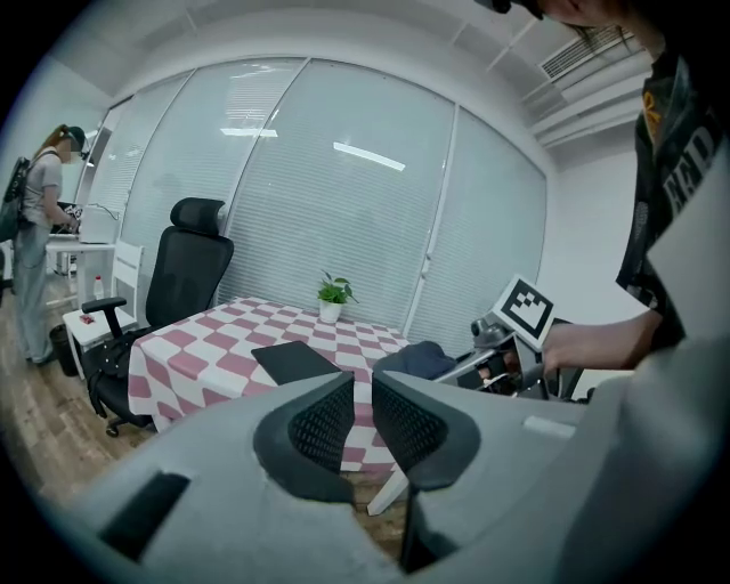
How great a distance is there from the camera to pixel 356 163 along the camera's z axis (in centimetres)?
80.0

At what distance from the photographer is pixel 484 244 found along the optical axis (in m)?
0.969

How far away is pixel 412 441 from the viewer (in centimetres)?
6.8

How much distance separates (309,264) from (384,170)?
0.651 meters

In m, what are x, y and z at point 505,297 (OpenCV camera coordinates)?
(0.154, 0.007, 0.157)

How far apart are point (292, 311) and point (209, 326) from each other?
38.0 cm

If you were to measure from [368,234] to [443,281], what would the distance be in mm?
503

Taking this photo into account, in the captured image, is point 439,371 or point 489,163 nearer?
point 439,371

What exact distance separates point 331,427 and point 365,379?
368 millimetres

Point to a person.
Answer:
(45, 193)

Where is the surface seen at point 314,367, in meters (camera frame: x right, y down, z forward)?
(-0.122, 0.187, 0.384)

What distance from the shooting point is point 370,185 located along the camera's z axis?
829mm

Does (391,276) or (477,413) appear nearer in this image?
(477,413)

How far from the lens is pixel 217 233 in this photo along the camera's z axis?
628mm

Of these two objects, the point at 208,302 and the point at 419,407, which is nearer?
the point at 419,407

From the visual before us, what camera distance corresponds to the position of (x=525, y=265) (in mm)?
1061

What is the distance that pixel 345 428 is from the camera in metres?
0.092

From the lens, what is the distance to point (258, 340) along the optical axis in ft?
1.429
